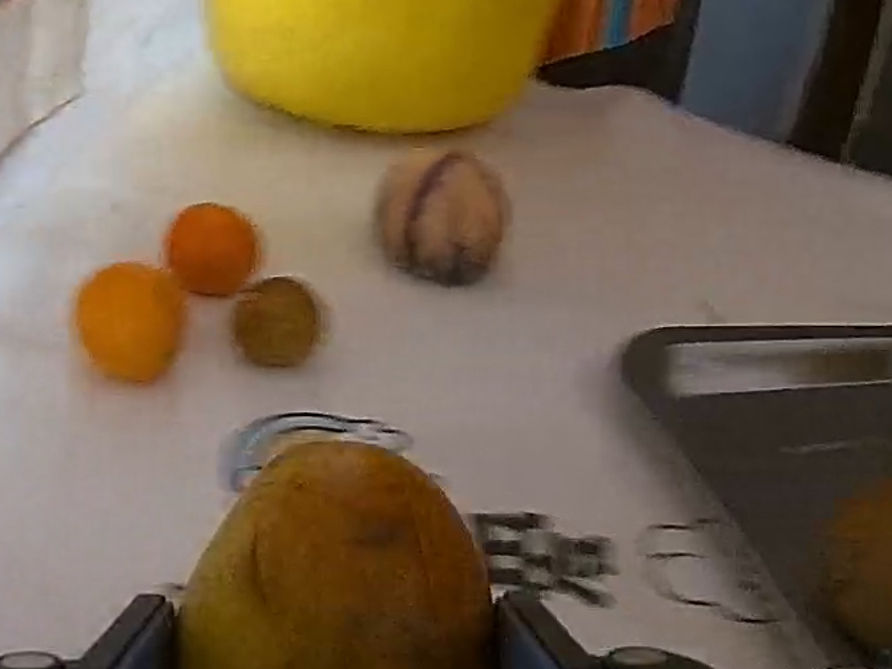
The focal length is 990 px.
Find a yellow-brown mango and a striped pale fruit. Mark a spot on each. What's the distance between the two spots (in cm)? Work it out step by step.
Yellow-brown mango: at (336, 653), depth ≈ 13.1 cm
Striped pale fruit: at (443, 216), depth ≈ 33.6 cm
Gap across the image ≈ 10.0 cm
Depth gap = 33.6 - 13.1 = 20.5 cm
Distance = √(gap across the image² + depth gap²) = √(10.0² + 20.5²) = 22.8 cm
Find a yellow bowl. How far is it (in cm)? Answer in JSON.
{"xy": [376, 39], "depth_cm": 40.9}
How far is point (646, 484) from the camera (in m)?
0.265
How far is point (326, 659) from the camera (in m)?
0.131
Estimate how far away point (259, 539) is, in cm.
14.3
